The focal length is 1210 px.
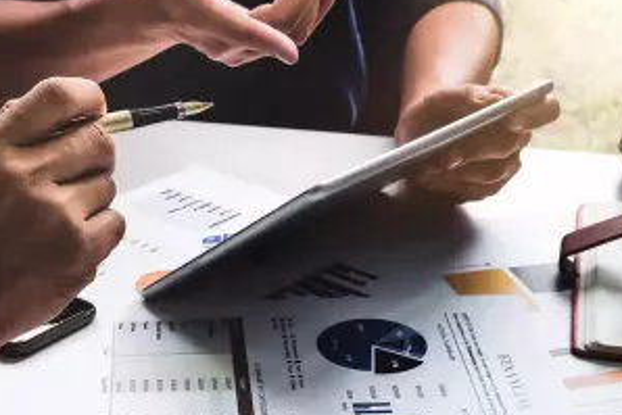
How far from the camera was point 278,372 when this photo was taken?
764 millimetres

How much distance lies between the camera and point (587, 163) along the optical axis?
110 cm

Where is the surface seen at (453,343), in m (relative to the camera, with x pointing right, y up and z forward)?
(0.10, -0.09, 0.81)

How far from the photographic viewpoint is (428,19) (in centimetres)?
130

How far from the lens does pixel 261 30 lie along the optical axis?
3.43 feet

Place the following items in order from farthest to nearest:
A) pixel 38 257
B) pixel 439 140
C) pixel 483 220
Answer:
pixel 483 220 > pixel 439 140 > pixel 38 257

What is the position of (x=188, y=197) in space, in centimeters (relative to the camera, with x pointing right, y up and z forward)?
(-10, 1, 102)

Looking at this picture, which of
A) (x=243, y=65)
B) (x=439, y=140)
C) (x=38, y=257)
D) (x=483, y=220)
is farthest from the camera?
(x=243, y=65)

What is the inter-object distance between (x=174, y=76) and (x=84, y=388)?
74 cm

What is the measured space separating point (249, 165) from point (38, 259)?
408 millimetres

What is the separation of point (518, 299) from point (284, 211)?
203mm

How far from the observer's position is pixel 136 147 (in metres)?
1.12

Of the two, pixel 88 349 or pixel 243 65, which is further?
pixel 243 65

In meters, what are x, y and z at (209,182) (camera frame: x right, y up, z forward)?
(-0.09, 0.02, 1.06)

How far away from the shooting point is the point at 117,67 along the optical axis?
1327mm

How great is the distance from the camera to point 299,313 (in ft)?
2.74

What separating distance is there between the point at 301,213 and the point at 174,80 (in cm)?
67

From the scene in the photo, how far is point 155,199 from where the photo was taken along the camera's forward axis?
3.33ft

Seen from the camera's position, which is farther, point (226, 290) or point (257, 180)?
point (257, 180)

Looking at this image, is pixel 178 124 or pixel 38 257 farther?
pixel 178 124

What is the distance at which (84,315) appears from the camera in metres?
0.81

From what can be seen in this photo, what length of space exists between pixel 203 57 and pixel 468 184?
0.51 m

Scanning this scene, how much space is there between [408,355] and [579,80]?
73.1 inches
